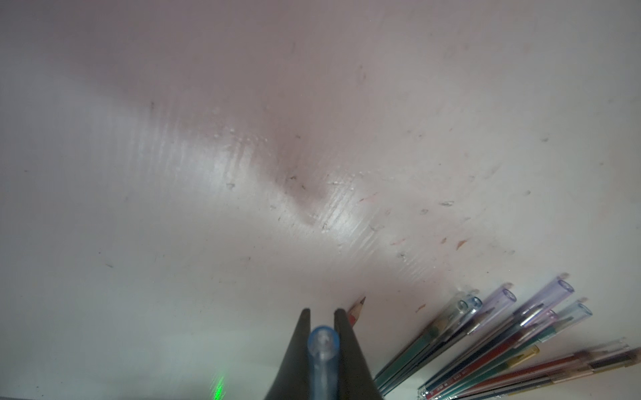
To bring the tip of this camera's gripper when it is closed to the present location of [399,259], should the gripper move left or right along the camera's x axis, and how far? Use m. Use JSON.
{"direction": "right", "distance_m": 0.047}

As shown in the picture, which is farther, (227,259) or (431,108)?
(227,259)

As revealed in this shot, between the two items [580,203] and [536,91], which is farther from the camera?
[580,203]

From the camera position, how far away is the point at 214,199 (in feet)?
0.33

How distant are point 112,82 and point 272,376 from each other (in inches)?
9.47

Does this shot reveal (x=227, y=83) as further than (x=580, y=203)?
No

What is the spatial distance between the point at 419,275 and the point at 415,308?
0.04 m

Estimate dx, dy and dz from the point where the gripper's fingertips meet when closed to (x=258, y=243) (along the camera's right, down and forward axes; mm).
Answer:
(-34, -27, 24)

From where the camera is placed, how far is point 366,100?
0.276ft

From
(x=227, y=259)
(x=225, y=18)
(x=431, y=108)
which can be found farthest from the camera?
(x=227, y=259)

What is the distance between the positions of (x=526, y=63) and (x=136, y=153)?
0.494 feet

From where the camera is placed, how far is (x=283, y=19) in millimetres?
69

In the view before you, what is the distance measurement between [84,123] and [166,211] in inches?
1.61

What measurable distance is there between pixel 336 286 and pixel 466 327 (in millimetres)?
125

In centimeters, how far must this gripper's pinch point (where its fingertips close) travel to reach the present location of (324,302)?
6.1

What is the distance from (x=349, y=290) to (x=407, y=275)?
0.04 meters

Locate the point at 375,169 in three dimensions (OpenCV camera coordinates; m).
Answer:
(0.024, -0.012, 0.101)

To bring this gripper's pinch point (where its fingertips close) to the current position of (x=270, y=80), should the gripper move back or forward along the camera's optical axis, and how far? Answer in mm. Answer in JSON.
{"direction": "back", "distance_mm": 18}

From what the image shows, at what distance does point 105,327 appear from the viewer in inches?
5.77

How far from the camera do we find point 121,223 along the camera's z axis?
0.341 ft

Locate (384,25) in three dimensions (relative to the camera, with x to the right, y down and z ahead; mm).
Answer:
(20, -52, 72)

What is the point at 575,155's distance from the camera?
0.11 metres

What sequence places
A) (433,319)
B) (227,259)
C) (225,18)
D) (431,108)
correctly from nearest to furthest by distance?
(225,18) < (431,108) < (227,259) < (433,319)

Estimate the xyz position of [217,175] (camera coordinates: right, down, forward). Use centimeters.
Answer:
(-4.4, -0.9, 9.5)

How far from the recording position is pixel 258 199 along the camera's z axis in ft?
0.34

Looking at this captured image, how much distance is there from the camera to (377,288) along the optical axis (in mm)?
150

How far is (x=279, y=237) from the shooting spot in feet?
0.39
